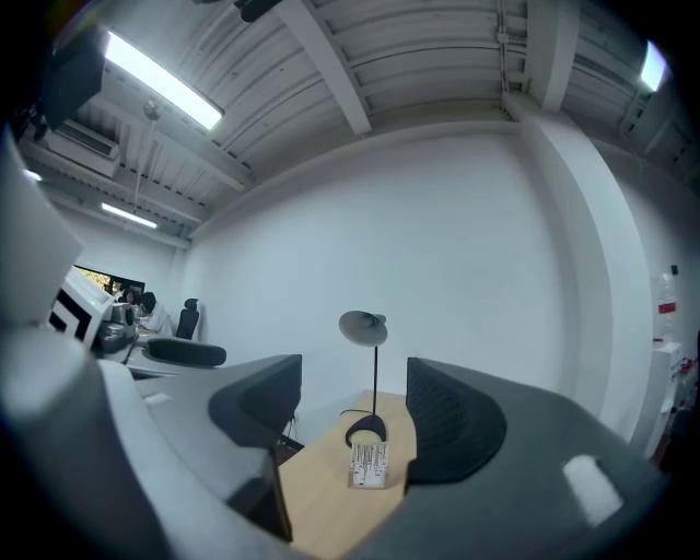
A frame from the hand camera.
(1) So how far away from us is the spot at pixel (242,146) in this picture?
1) 2.77 m
2) 5.09 m
3) 0.82 m
4) 1.51 m
Solution: 4
(2) The spot at pixel (358,175) or the spot at pixel (420,324): which one is nearer the camera?
1) the spot at pixel (358,175)
2) the spot at pixel (420,324)
Solution: 2
(3) If I'm looking through this camera, how far away is the spot at pixel (365,373)?
1) 0.41 m
2) 0.89 m
3) 0.61 m
4) 0.28 m
Solution: 2
(4) depth check: the spot at pixel (394,416) beyond the spot at pixel (278,247)?
1) Yes
2) No
Solution: 2
(5) Work out how far the spot at pixel (348,144) is from the camera's viewpoint.
1) 1.21 m
2) 1.97 m
Solution: 1
